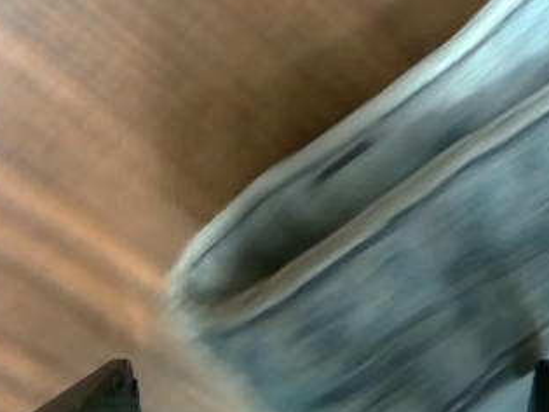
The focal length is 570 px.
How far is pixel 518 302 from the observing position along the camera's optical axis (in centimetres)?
10.1

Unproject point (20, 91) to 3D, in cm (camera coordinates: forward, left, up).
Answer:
(8.2, 3.5, 1.6)

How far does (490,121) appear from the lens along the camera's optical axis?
8.4 cm

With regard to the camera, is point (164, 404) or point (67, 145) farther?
point (164, 404)

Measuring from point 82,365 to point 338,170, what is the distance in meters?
0.060

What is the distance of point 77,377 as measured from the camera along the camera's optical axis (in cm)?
11.0

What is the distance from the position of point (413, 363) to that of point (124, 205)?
61 mm

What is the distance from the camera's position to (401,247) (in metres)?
0.094

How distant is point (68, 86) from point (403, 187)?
0.051 meters

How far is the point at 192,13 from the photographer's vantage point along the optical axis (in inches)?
3.06

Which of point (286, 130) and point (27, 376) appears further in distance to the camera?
point (27, 376)

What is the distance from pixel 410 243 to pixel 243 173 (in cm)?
3.0

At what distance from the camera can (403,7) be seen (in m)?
0.079

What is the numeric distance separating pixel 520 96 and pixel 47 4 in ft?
0.222

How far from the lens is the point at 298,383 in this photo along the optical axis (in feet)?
0.355

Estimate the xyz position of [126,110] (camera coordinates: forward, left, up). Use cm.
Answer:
(8.4, 2.1, 1.4)

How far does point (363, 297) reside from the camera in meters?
0.099

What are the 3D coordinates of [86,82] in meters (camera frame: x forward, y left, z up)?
(0.082, 0.026, 0.017)

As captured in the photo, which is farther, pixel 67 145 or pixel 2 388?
pixel 2 388

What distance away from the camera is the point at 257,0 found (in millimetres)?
77

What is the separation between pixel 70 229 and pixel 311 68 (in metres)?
0.046
